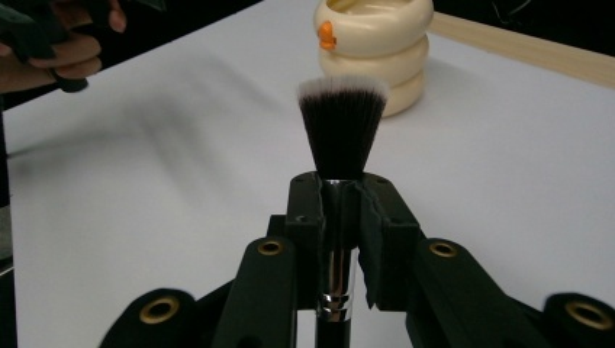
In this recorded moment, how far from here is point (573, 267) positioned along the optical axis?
0.627 ft

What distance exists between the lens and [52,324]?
225mm

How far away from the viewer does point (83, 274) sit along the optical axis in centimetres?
24.9

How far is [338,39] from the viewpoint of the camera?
0.254 m

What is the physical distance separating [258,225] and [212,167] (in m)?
0.089

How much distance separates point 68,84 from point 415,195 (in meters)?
0.329

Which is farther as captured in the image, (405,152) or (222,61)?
(222,61)

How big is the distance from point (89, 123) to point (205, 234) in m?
0.266

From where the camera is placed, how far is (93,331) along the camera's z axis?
216mm

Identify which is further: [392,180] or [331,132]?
[392,180]

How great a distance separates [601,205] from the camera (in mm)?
214

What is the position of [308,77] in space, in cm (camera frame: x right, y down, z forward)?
(0.2, -11.6, 38.2)

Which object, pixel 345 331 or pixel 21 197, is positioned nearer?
pixel 345 331

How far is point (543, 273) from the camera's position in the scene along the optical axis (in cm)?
19.2

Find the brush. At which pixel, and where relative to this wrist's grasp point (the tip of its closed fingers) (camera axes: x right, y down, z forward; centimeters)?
(341,137), offset (0.0, -1.6, -3.3)

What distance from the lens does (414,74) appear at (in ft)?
0.929

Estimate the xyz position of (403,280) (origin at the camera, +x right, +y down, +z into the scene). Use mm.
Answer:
(22, 24, 71)

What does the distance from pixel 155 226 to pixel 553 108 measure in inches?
14.44
